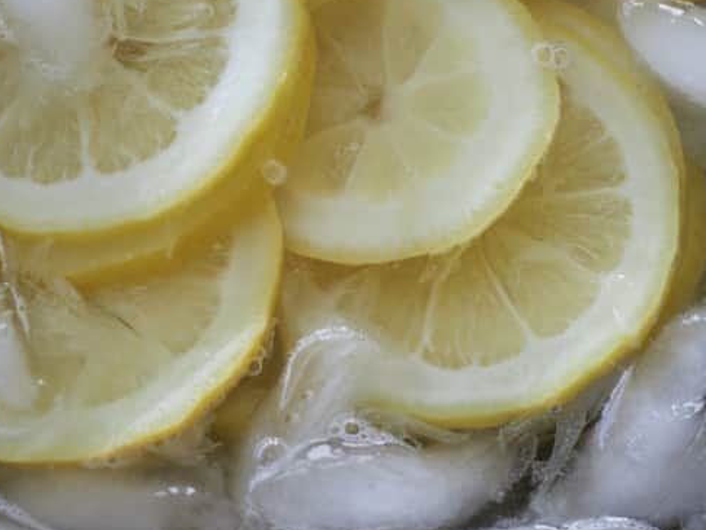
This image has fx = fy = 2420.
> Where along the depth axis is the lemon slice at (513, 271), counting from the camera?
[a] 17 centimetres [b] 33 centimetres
b
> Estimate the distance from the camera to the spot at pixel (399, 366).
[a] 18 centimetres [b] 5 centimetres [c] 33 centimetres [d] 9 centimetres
c
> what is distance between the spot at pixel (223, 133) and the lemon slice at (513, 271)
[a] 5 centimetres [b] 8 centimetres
a
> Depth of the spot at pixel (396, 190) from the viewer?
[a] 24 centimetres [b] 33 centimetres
b
